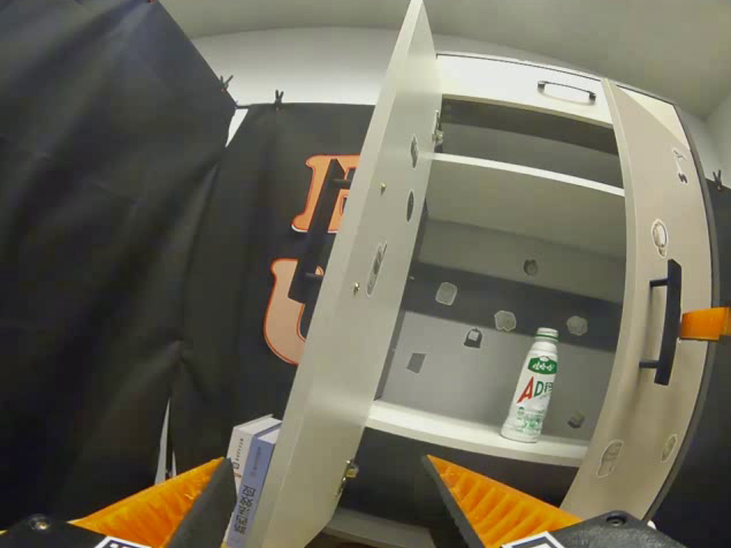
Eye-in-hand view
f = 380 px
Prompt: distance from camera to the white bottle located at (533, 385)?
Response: 49.5cm.

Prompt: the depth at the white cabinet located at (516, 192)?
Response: 59.0cm.

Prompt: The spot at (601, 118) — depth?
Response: 50.1cm.

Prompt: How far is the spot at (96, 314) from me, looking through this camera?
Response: 63.2cm.

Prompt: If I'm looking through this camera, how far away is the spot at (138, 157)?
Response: 68.7cm.

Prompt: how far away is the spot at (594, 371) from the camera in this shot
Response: 65.4cm.

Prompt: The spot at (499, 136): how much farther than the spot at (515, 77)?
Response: 11.9cm.

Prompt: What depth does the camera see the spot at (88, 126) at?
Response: 51.1cm.

